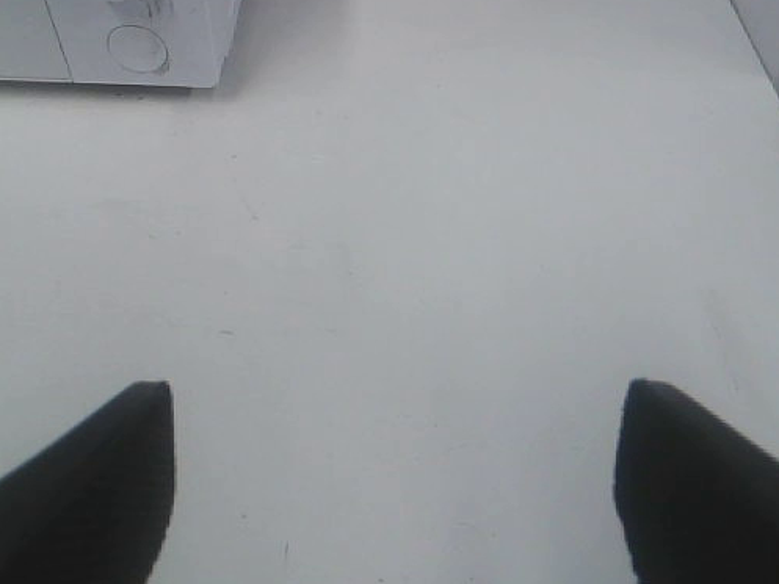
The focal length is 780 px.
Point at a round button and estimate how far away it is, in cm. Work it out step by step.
Position in the image: (137, 46)
Endpoints: (108, 49), (166, 49)
Span in pixels = 166 - 108 = 58 px
True span: about 3.5 cm
Depth = focal length * true span / span in pixels = 780 * 3.5 / 58 = 47.1 cm
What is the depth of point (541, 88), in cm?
55.7
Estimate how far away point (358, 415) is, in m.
0.386
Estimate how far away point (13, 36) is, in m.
0.481
